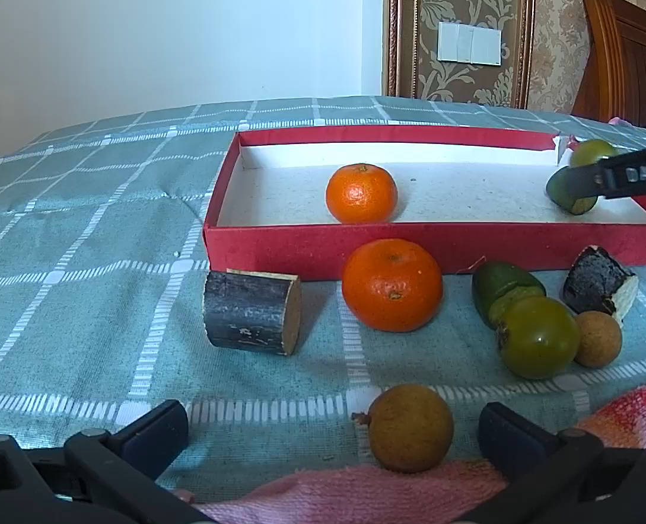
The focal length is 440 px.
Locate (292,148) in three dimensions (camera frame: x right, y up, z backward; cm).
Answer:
(-2.6, 9.7, -36.6)

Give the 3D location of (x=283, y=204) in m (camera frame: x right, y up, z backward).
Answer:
(-0.027, 0.040, -0.304)

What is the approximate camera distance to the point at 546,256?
22.4 centimetres

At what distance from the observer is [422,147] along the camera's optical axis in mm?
375

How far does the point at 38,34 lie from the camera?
64.2 cm

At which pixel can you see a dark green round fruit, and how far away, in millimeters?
[537, 338], 152 millimeters

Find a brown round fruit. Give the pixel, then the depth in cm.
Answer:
(410, 428), 12.0 cm

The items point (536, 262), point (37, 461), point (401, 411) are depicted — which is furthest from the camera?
point (536, 262)

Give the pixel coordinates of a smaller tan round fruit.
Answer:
[598, 339]

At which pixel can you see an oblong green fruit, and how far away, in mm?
(506, 287), 179 mm

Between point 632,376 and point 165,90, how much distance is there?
87.5cm

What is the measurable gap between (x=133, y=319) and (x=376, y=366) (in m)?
0.12

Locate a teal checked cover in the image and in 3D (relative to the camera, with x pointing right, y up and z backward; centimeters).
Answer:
(49, 255), at (-18.5, 0.8, -25.9)

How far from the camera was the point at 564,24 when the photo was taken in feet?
3.11

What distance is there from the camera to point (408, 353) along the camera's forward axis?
18.1 cm

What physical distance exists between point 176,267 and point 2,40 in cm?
80.1

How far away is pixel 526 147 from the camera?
382mm

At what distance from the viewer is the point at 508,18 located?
850mm

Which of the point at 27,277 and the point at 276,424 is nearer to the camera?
the point at 276,424

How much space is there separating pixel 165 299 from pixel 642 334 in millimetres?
249

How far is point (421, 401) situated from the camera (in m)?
0.13

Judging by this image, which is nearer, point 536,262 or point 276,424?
point 276,424

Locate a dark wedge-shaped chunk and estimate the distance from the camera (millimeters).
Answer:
(598, 282), 180 millimeters
